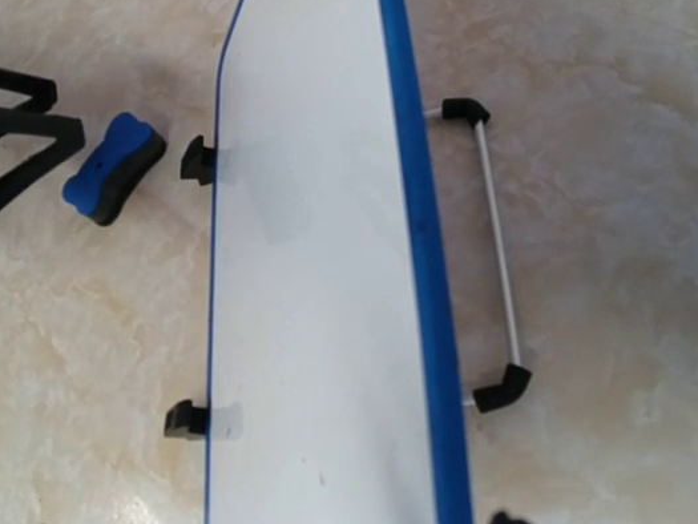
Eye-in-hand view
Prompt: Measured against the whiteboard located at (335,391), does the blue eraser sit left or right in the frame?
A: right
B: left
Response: B

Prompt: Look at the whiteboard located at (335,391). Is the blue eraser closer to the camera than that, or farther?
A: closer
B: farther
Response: B

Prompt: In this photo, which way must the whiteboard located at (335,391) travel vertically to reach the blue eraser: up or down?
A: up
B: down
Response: A

